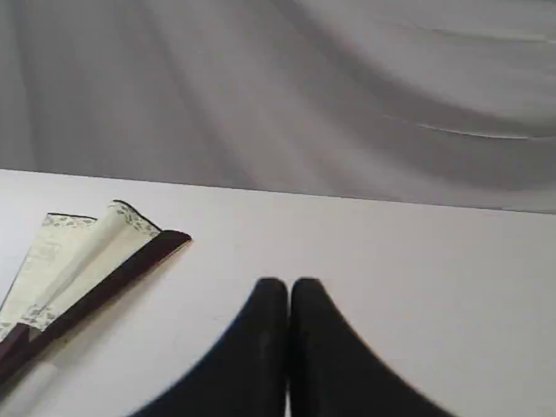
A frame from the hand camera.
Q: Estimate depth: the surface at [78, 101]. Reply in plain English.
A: The range from the camera to the surface at [78, 101] is 1.45 m.
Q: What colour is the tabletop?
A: White
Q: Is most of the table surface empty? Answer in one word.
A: Yes
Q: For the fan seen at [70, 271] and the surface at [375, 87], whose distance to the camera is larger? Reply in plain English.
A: Checking the fan seen at [70, 271] against the surface at [375, 87], the farther from the camera turns out to be the surface at [375, 87].
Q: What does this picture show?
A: A cream item with dark brown edges, which looks like a partly folded hand fan, lies at the left of a white table in front of a grey curtain, with a dark, blurry gripper at the bottom.
